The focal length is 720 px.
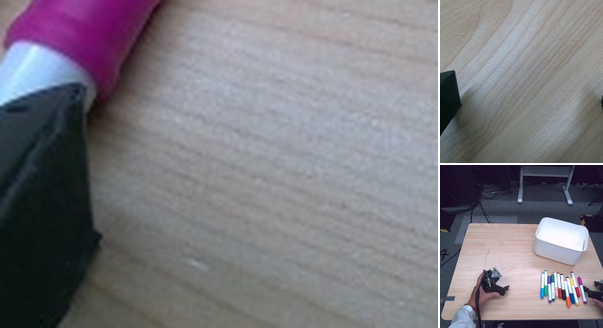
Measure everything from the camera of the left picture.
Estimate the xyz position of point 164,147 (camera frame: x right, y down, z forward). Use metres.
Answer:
(-0.008, -0.003, 0.114)

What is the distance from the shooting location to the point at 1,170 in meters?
0.071

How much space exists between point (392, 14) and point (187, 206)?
49 millimetres

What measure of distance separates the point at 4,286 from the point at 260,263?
1.78 inches

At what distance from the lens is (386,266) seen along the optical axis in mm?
105

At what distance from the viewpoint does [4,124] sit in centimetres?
8.1

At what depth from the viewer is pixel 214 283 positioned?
0.105 meters

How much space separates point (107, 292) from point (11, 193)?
0.039 meters

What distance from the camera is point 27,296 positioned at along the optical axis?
0.074 meters

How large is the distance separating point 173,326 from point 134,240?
0.045 feet

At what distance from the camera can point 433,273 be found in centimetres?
10.4

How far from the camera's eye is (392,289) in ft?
0.339

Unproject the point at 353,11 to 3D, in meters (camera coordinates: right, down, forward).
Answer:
(0.023, -0.026, 0.122)

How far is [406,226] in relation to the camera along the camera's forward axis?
107mm

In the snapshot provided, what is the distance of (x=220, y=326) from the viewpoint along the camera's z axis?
0.103 metres

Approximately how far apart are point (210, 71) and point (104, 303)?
40 millimetres

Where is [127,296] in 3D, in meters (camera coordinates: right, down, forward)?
(-0.013, 0.018, 0.105)
